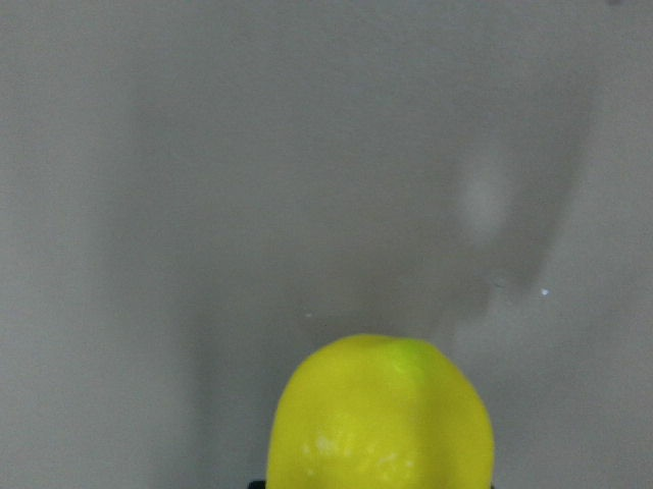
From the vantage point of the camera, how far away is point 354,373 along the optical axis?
13.6cm

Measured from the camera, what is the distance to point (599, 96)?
154 mm

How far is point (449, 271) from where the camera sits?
18.2 cm

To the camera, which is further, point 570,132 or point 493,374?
point 493,374

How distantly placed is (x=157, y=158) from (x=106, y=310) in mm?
77

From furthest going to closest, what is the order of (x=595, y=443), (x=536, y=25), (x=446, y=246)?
1. (x=595, y=443)
2. (x=446, y=246)
3. (x=536, y=25)

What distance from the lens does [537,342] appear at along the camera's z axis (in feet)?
0.615

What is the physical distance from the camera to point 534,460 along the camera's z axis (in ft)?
0.677

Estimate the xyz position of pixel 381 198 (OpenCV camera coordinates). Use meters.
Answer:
(0.020, -0.017, 0.176)

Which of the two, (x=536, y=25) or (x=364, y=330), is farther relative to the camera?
(x=364, y=330)

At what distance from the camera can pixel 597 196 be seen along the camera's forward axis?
0.542 feet

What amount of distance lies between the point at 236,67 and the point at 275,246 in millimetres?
68

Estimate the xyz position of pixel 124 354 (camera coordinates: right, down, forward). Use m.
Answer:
(-0.094, 0.052, 0.219)

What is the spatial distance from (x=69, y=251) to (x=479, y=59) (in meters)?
0.181

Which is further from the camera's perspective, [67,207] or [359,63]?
[67,207]

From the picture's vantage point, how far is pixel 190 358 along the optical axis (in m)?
0.214

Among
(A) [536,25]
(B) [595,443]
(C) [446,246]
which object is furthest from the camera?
(B) [595,443]

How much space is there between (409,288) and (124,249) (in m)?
0.120

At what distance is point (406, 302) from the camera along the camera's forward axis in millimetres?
189

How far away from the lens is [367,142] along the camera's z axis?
170 mm

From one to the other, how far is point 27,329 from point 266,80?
6.54 inches

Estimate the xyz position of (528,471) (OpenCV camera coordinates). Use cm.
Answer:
(8.9, 10.1, 20.9)

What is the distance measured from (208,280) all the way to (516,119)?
13.4 cm
